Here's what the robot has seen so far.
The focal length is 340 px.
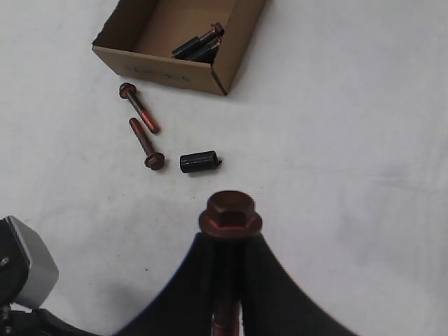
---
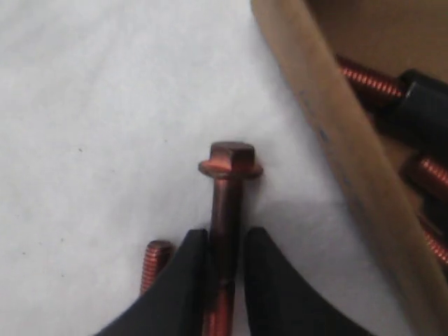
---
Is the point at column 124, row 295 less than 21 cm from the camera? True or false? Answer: true
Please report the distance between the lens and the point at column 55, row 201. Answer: Depth: 12.4 cm.
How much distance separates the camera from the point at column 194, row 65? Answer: It's 11.5 cm away.
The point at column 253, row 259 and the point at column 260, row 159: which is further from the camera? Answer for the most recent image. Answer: The point at column 260, row 159 lies farther out.
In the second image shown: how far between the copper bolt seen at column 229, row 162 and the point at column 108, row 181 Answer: Straight line: 4.8 cm.
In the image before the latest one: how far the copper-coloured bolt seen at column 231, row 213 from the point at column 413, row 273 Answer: ~22.4 cm
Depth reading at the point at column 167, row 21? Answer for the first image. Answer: It's about 42.3 cm away.
